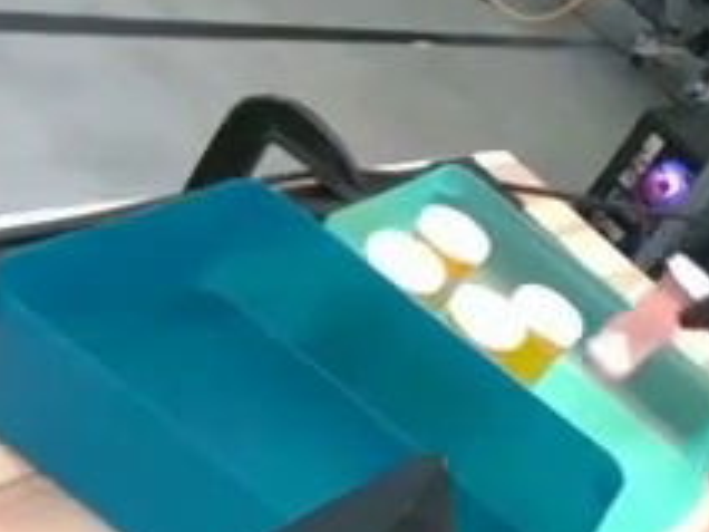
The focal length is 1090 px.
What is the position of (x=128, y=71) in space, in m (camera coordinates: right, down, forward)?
(-0.473, -0.427, 2.626)

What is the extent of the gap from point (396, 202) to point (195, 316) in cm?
14.0

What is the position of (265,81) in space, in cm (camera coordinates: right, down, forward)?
(-20.3, -46.3, 290.9)

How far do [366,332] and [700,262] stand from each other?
0.19m

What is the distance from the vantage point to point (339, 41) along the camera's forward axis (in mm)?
3341

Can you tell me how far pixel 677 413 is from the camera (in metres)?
0.71

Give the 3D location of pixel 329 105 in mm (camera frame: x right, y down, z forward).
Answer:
(-50, -422, 2993)

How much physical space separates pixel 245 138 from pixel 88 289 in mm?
230

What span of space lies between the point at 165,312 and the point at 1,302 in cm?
14.0

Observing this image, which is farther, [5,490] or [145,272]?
[145,272]

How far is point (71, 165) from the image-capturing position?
2235 mm

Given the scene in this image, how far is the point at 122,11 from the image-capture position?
2.82 meters

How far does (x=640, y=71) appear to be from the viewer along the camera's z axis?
4564 millimetres

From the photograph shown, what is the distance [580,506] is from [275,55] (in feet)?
8.59

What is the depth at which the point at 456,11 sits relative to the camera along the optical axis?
415.3 cm

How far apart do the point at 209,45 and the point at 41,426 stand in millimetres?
2530

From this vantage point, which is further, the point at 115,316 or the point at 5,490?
the point at 115,316

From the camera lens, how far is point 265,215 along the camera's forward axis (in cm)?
60.3

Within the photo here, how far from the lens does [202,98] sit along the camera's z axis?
269.3cm

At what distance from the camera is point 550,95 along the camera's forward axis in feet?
12.90
